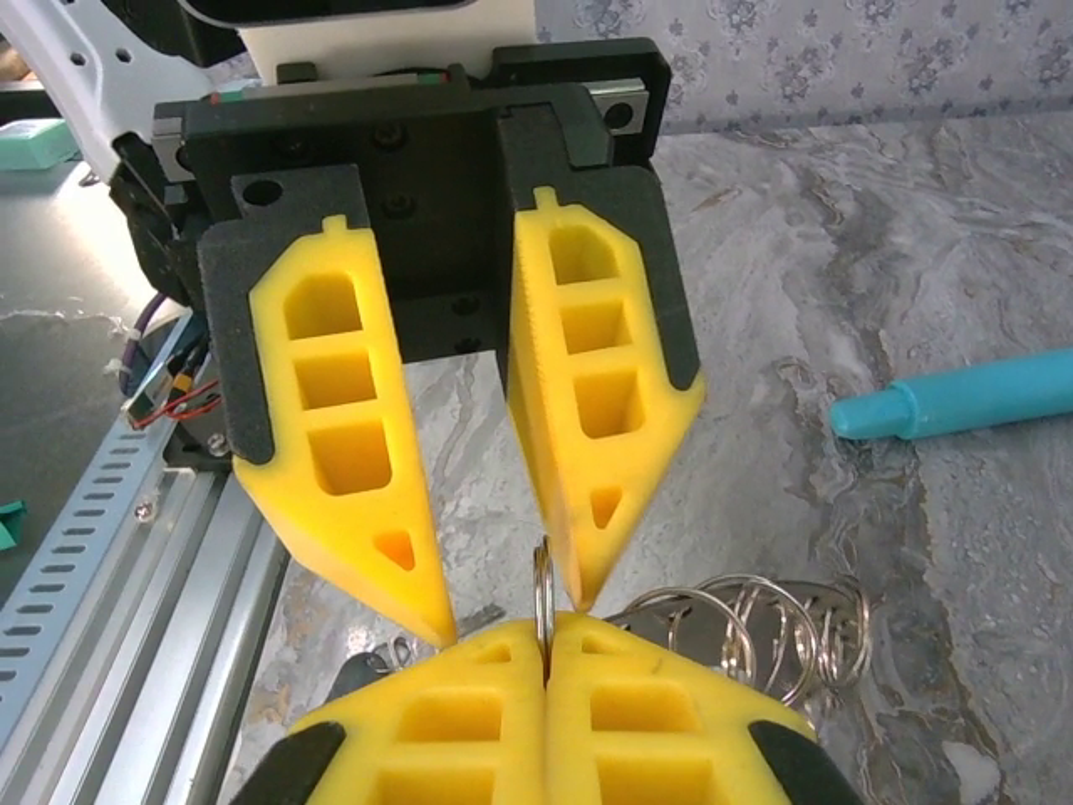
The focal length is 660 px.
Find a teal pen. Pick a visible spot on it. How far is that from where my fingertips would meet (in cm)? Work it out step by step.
Where the fingertips would meet: pixel (546, 651), depth ≈ 9.3 cm
Teal pen: pixel (1030, 386), depth ≈ 33.0 cm
Forward = object depth - fingertip depth = 33.0 - 9.3 = 23.7 cm
Right of the fingertips ≈ 24.9 cm
Down from the fingertips ≈ -4.4 cm
Straight-line distance = √(forward² + right² + down²) = √(23.7² + 24.9² + (-4.4)²) = 34.7 cm
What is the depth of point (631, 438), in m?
0.101
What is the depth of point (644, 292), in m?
0.107
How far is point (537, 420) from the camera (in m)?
0.112
